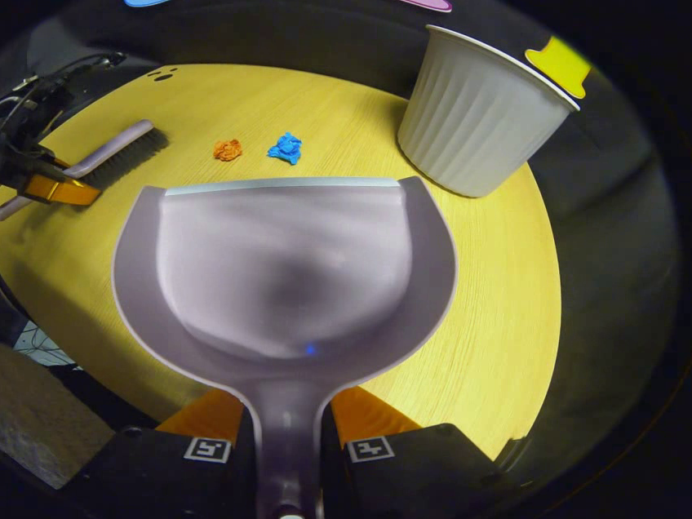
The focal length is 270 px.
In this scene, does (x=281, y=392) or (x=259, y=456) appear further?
(x=281, y=392)

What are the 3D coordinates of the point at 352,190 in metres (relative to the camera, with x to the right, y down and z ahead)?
(0.007, -0.057, 0.187)

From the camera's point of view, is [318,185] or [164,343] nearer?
[164,343]

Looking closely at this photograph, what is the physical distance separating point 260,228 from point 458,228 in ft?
0.881

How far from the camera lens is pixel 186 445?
0.051m

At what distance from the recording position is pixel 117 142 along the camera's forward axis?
0.202m

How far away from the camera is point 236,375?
0.120 metres

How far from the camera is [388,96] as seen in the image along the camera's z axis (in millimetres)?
491

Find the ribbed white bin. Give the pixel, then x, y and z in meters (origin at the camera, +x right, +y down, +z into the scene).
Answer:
(474, 117), at (0.157, -0.176, 0.226)

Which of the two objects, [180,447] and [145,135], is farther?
[145,135]

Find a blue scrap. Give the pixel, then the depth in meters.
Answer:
[286, 148], 0.301 meters

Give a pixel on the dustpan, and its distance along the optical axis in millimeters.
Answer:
[286,272], 174 millimeters

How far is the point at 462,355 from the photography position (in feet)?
0.830

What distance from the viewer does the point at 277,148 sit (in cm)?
31.1

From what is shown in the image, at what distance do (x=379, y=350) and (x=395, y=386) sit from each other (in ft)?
0.371

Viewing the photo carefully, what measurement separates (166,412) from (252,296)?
159 millimetres

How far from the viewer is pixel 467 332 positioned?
0.876ft

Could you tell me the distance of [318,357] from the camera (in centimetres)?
15.7

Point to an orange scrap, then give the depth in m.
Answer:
(227,149), 0.284 m

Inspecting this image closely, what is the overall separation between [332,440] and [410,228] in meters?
0.162

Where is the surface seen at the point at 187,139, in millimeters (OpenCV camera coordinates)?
(-229, -212, 302)
